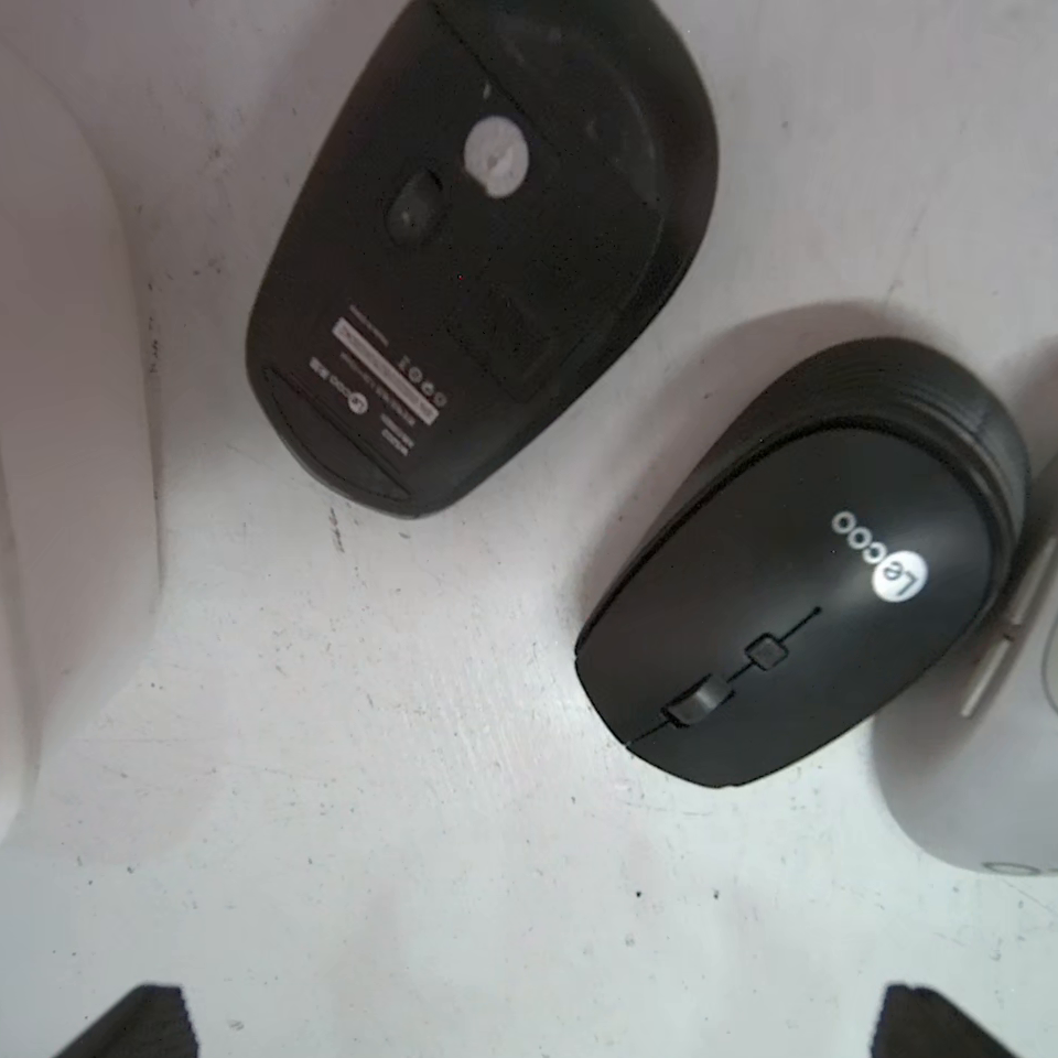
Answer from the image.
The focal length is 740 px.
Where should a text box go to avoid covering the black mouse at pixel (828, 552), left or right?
left
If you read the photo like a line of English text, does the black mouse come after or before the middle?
after
